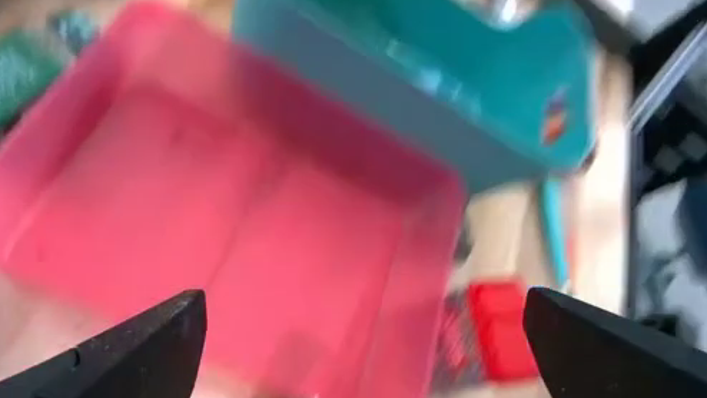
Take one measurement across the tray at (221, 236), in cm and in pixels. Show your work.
True size: about 25.3 cm
Edges: (30, 110), (442, 317)
Size in pixels = sqrt((442 - 30)^2 + (317 - 110)^2) = 461 px
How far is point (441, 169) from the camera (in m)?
0.337
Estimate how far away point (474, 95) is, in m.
0.472
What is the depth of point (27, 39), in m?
0.266
